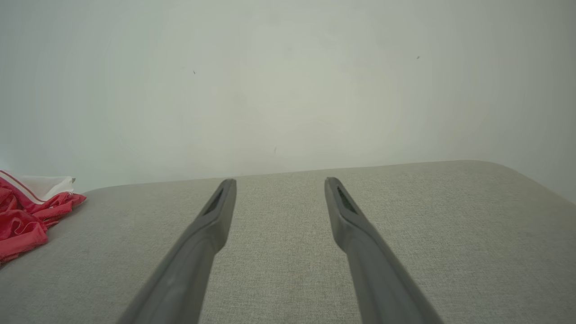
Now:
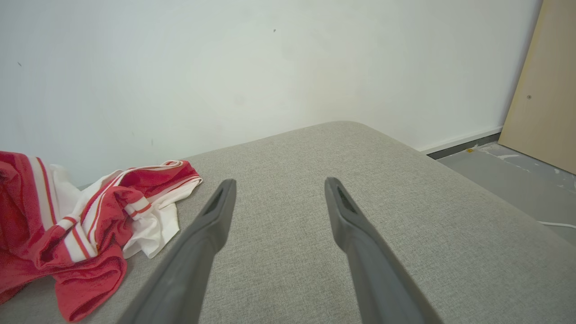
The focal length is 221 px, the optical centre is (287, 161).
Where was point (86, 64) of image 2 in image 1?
[242, 76]
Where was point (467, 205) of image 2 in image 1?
out of view
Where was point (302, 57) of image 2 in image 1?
[442, 86]
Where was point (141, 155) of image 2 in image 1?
[264, 158]
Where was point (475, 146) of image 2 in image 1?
out of view
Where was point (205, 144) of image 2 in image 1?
[321, 159]
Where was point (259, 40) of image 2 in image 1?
[399, 65]
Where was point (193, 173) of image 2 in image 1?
hidden
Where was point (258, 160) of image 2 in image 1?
[397, 191]
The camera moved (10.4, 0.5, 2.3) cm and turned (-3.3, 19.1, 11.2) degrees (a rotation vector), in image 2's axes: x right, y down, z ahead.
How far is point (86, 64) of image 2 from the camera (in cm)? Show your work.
Match in image 1: (242, 76)
Lens distortion: too large to triangulate
Depth ≈ 47.0 cm
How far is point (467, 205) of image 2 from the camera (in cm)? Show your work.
Match in image 1: out of view, so can't triangulate
Depth ≈ 24.0 cm
